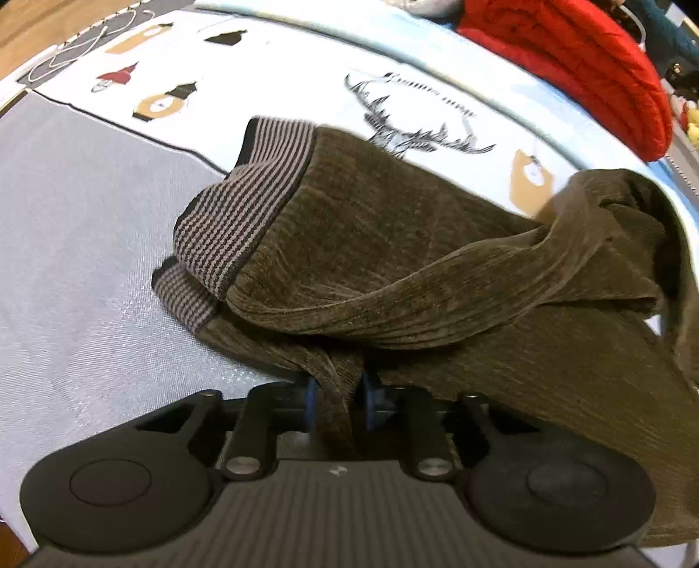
Estimate, in the real 3D scene, the distance from the spot at column 526, row 144 to the printed bedsheet near column 88, row 227. Measure in meters. Number only.
Answer:
0.525
Give the depth of the printed bedsheet near column 88, row 227 relative to the camera. Measure in meters. Number only.
Answer:
0.218
Quick one: depth of the spot at column 201, row 148? Measure in meters. Number only.
Answer:
0.271
Given the spot at column 178, row 193 and the spot at column 93, row 384, return the one closer to the camera.
Answer:
spot at column 93, row 384
